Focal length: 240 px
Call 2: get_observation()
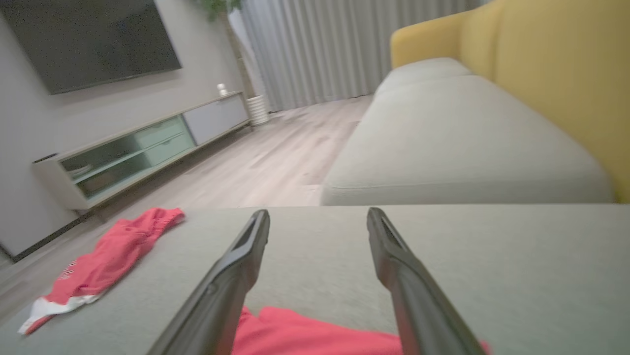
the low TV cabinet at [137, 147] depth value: 1.88 m
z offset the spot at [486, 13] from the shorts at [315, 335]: 1.10 m
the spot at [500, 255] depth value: 0.25 m
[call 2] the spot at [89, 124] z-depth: 1.83 m
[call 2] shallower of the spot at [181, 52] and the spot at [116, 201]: the spot at [116, 201]
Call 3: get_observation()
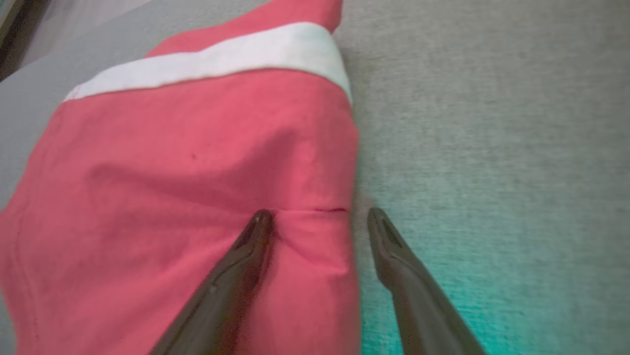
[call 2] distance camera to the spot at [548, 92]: 0.65 m
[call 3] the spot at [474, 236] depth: 0.08 m
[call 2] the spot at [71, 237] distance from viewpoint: 1.61 m
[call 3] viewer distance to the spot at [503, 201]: 0.08 m
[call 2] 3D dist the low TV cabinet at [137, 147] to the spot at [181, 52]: 1.33 m
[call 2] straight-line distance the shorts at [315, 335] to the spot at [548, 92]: 0.90 m
